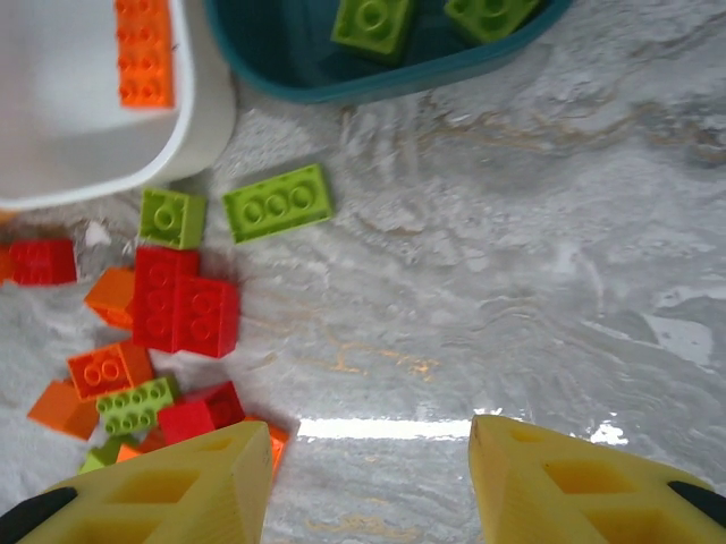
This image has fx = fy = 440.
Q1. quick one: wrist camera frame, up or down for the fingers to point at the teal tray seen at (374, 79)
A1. up

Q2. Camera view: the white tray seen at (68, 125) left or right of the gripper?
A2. left

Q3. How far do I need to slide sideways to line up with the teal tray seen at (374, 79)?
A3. right by 4 mm

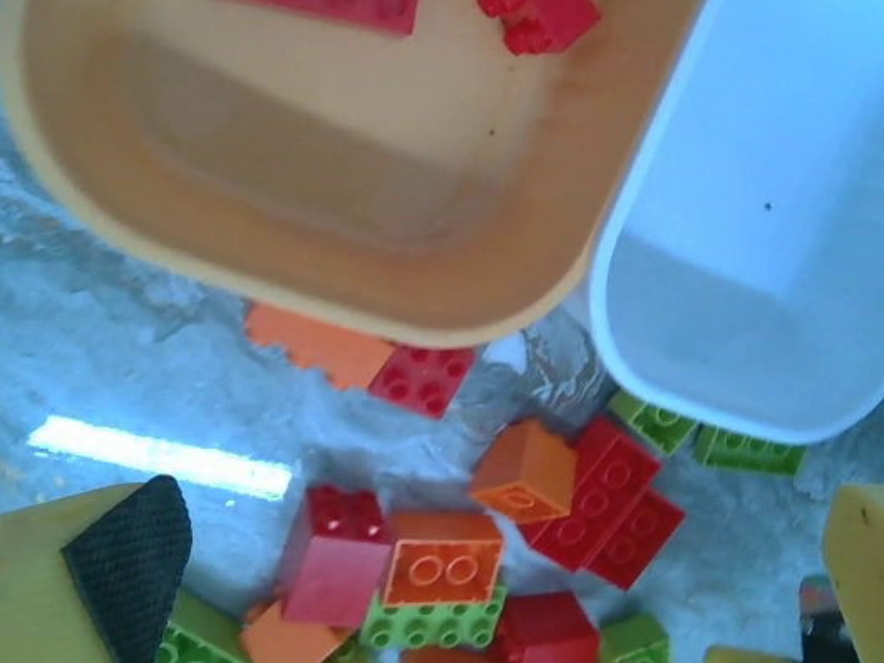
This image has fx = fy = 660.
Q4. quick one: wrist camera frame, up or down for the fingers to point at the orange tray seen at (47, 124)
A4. up

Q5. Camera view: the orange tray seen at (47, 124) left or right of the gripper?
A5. left

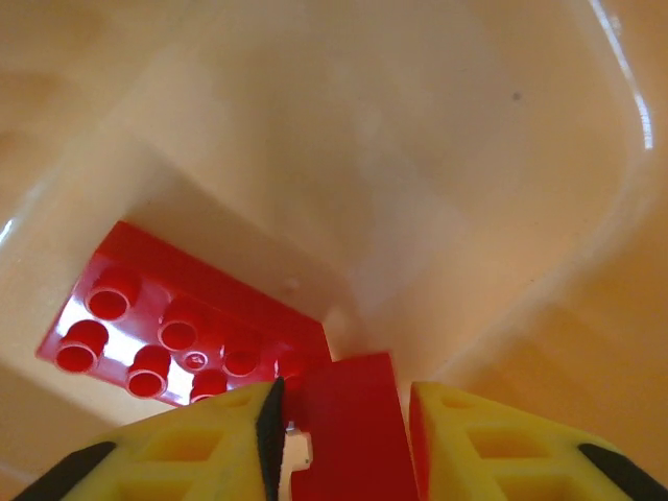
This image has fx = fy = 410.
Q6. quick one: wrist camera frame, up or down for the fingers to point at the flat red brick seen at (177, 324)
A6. up

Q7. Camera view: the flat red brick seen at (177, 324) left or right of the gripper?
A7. left

